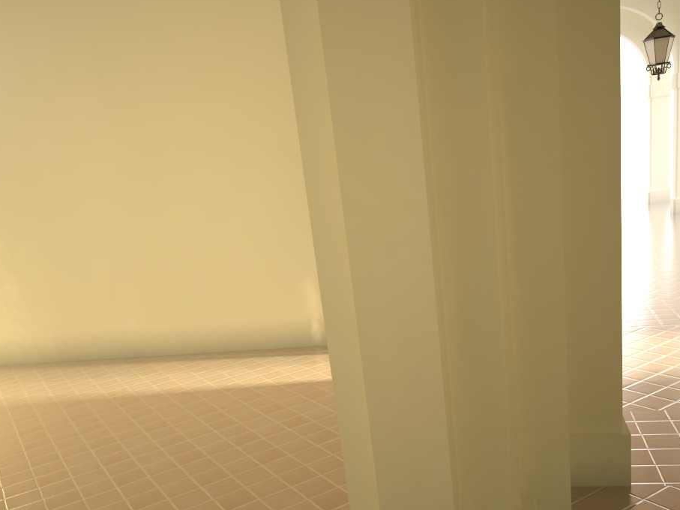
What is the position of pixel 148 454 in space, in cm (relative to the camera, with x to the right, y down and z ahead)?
(-196, 202, 650)

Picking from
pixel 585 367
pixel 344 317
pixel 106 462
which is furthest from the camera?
pixel 106 462

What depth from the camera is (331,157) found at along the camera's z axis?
123 inches

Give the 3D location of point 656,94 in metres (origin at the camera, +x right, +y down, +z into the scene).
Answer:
(10.85, -5.40, 23.55)

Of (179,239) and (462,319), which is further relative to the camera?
(179,239)

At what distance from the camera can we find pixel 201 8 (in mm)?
9646

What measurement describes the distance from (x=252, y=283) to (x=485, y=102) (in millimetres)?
7501

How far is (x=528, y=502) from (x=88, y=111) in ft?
29.1

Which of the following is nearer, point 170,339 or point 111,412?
point 111,412

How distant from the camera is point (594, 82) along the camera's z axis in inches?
175

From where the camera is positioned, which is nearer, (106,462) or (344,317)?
(344,317)

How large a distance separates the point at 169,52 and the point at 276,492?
6.85 metres

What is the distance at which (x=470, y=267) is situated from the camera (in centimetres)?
304

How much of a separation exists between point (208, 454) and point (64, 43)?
6.86 metres

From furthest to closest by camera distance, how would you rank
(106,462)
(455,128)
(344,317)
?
1. (106,462)
2. (344,317)
3. (455,128)

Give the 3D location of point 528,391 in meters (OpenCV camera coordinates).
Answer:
(1.13, 0.80, 3.82)

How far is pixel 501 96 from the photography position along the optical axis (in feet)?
11.9

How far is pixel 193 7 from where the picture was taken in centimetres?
967

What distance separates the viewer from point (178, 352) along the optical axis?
10.6m

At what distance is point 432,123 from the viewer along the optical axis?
299 centimetres

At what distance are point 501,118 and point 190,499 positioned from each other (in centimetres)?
393

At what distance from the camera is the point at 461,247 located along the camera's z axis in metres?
3.04

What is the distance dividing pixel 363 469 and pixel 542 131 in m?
2.02
